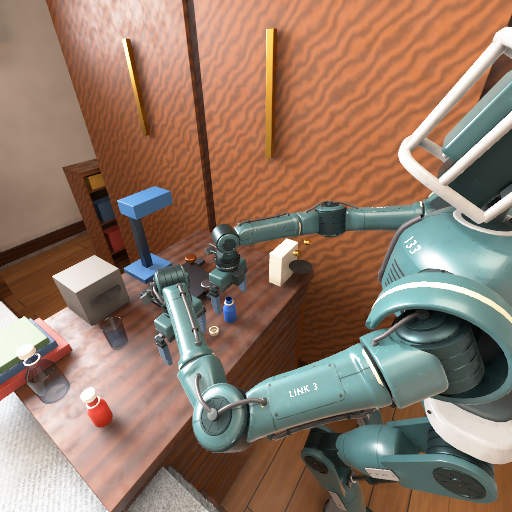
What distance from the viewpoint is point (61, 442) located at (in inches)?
24.51

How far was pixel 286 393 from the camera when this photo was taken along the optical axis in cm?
39.1

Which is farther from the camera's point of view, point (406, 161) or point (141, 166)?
point (141, 166)

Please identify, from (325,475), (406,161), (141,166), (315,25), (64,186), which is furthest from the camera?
(64,186)

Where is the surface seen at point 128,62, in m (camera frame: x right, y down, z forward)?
(-0.523, -0.793, 1.169)

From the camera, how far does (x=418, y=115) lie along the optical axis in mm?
728

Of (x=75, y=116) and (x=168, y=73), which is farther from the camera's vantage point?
(x=75, y=116)

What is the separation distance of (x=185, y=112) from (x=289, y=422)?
1.17 metres

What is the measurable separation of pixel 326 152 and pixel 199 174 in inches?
24.00

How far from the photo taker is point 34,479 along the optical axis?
66.3 cm

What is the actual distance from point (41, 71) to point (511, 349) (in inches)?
122.06

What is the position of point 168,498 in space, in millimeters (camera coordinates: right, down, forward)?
(-187, 518, 609)

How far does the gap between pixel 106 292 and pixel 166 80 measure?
0.86 m

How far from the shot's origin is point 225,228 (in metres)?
0.72

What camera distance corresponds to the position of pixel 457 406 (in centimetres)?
58.9

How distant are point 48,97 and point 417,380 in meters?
3.04

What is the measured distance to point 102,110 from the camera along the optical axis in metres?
1.46

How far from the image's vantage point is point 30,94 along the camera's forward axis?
2186mm

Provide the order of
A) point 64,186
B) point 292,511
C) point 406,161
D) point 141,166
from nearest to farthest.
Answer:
point 406,161 → point 292,511 → point 141,166 → point 64,186

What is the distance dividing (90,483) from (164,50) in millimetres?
1325

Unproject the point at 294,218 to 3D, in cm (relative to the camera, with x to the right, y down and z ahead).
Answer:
(10.3, -10.0, 76.0)

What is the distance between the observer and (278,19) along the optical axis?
0.81 meters

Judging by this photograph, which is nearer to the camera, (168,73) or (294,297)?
(294,297)
